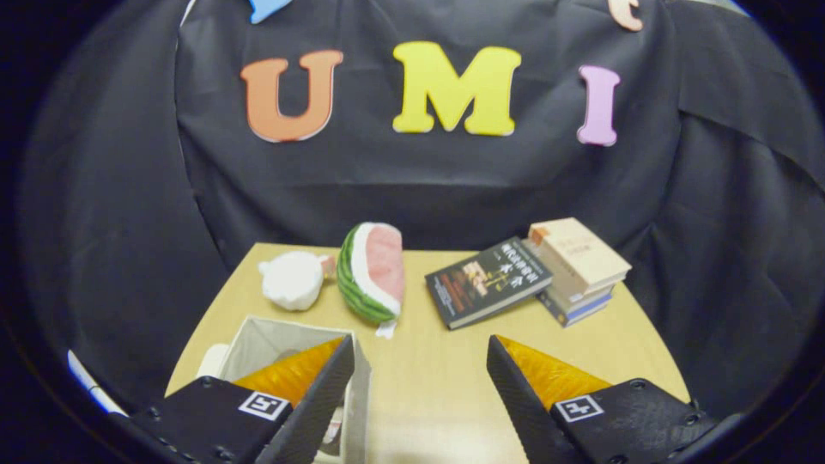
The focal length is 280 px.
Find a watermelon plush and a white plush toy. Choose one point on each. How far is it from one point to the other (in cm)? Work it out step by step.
Watermelon plush: at (368, 262), depth ≈ 55.8 cm
White plush toy: at (296, 273), depth ≈ 55.4 cm
Offset in the image plane ≈ 17.4 cm
Depth offset = 55.8 - 55.4 = 0.4 cm
Distance = √(offset in the image plane² + depth offset²) = √(17.4² + 0.4²) = 17.4 cm
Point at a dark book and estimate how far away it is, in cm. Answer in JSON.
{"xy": [502, 275], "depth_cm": 59.2}
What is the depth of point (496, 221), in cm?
87.8
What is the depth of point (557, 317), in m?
0.565
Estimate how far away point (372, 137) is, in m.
0.748
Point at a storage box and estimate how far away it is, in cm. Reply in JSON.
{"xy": [269, 339], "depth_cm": 36.3}
